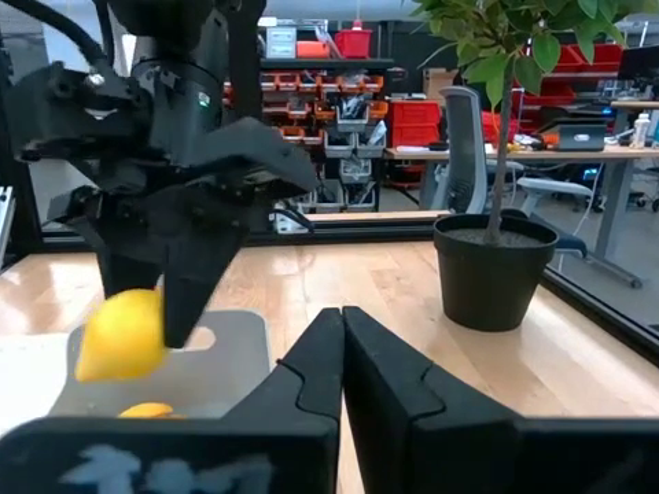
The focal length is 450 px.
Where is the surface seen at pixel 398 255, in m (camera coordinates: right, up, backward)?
(0.105, -0.014, -0.694)

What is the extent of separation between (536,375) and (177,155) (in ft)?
1.200

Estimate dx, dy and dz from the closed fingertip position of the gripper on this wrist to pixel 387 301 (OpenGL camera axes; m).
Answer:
(0.068, -0.047, -0.435)

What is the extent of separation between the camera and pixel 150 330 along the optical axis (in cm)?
22.0

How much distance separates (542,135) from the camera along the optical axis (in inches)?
95.00

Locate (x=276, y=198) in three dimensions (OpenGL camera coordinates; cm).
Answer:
(-2.9, 2.6, -23.8)

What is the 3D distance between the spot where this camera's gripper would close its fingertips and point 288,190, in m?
0.130

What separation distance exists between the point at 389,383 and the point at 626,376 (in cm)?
44.9

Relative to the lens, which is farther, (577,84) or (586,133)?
(577,84)

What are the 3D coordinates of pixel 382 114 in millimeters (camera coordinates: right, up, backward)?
(254, 648, -2191)

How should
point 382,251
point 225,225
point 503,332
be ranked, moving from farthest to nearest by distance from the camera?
point 382,251 → point 503,332 → point 225,225

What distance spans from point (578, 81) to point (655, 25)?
1121mm

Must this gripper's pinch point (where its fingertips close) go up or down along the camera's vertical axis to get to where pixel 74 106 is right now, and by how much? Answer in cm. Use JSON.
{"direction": "up", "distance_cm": 8.5}

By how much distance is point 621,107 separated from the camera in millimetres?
3330

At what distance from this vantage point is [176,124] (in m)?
0.237

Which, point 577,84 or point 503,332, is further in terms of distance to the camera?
point 577,84

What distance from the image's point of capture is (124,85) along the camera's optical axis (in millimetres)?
215

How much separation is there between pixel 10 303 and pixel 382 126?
1.920 meters

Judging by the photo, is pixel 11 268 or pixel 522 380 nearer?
pixel 522 380

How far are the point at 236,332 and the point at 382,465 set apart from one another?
0.930ft

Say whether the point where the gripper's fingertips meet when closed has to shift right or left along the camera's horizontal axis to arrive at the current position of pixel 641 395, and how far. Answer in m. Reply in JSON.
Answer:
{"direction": "right", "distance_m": 0.262}

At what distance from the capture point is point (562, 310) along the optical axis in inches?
21.16

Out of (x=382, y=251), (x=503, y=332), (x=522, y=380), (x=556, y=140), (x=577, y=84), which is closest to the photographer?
(x=522, y=380)

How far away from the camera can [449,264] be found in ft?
1.568

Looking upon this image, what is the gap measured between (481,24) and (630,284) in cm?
271.4

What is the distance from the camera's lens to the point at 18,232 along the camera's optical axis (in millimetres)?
637

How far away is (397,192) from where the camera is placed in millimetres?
3640
